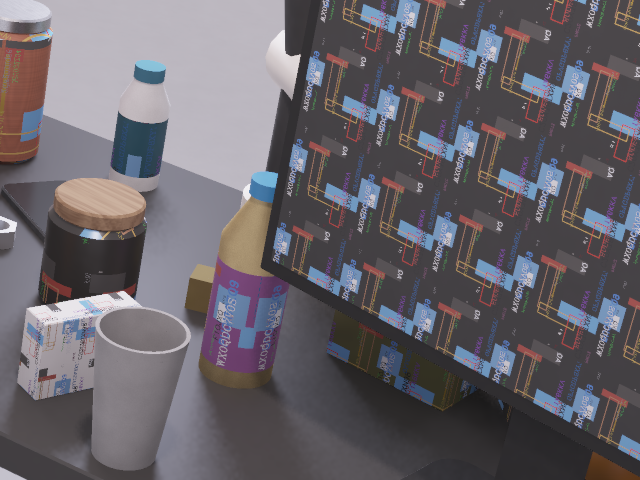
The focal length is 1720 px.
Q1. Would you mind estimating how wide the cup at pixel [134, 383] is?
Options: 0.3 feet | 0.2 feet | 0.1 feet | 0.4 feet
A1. 0.2 feet

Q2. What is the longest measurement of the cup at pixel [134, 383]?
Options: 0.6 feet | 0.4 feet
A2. 0.4 feet

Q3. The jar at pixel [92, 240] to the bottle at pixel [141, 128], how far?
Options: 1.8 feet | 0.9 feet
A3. 0.9 feet

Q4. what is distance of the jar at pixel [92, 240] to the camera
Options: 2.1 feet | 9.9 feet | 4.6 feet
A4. 4.6 feet

